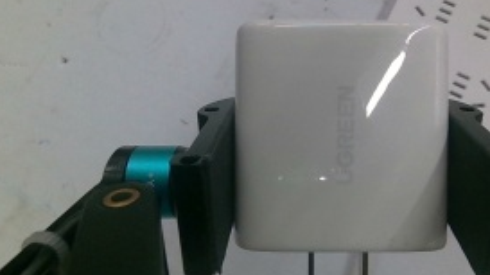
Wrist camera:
### How far should the jaws open to grab the white USB charger at pixel <343, 81>, in metres? Just the number.
0.050

